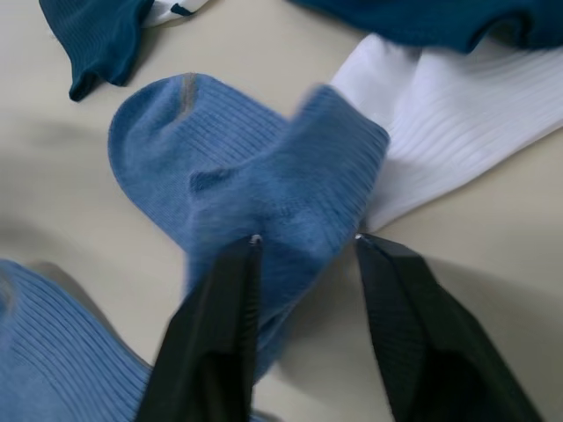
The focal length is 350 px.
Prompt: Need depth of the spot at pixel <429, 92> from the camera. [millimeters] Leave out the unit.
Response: 136

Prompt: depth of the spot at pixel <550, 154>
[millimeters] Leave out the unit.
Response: 118

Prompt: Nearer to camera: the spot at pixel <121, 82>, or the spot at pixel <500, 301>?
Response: spot at pixel <500, 301>

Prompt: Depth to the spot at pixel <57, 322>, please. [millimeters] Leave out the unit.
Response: 169

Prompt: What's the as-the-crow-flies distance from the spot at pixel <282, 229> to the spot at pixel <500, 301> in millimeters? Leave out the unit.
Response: 73

